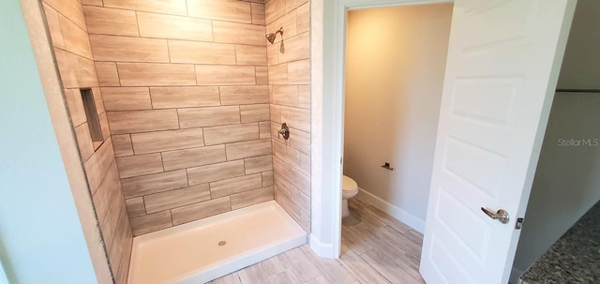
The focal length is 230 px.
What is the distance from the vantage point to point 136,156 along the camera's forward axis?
2074 millimetres

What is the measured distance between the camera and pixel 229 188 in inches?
101

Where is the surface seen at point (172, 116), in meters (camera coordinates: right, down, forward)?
(-1.17, -0.23, 2.13)

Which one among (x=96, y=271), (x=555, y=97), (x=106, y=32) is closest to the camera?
(x=96, y=271)

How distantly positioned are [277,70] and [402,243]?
6.89 ft

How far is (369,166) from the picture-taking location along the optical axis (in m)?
2.89

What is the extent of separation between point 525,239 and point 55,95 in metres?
2.89

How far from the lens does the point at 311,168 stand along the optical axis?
2.02 meters

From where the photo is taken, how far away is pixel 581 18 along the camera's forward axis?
1270 mm

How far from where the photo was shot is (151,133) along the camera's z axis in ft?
6.84

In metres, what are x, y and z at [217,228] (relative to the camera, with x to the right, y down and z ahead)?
(-0.88, 0.92, 2.47)

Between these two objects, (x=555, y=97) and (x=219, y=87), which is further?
(x=219, y=87)

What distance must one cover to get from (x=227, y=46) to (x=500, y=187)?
2.31 m

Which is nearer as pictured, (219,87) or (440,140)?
(440,140)

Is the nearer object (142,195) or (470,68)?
(470,68)

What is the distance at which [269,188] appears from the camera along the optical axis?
2.81 meters

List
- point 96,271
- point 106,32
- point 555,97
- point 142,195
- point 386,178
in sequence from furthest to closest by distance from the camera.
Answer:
point 386,178 > point 142,195 > point 106,32 > point 555,97 > point 96,271

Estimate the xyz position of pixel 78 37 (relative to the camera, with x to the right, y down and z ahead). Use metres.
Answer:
(-1.45, -0.69, 1.51)

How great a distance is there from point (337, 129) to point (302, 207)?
3.09ft

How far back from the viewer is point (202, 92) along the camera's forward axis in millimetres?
2205

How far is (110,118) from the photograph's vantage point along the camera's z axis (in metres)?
1.93

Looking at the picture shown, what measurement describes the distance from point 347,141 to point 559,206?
79.0 inches

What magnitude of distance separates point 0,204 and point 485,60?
2.16 meters
